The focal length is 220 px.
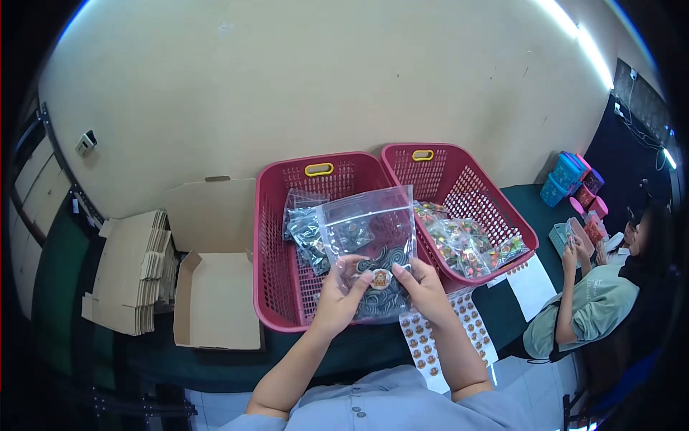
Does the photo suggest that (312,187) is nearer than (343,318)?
No

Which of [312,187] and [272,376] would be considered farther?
[312,187]

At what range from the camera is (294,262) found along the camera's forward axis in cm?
82.4

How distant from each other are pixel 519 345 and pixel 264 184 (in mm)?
1189

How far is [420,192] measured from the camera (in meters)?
0.974

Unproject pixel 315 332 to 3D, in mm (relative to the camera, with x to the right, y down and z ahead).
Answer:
(-49, 169, 294)

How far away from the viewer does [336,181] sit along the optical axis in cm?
83.1

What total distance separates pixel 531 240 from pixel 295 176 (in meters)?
0.865

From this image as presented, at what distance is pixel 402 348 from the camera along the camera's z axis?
0.661 meters

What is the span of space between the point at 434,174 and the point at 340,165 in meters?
0.418

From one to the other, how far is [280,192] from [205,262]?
0.420 meters

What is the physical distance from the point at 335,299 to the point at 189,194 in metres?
0.725

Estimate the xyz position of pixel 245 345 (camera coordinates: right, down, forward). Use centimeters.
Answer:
(-29.9, 36.8, 51.5)

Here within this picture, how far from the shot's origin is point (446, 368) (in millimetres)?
319

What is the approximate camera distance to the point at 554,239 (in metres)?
0.901

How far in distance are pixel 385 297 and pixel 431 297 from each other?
73 mm

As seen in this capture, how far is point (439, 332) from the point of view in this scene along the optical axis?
0.300m

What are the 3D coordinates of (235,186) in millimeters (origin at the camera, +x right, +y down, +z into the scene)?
(-424, -123, 745)

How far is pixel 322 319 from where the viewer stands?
0.980 ft

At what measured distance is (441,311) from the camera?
0.289 m
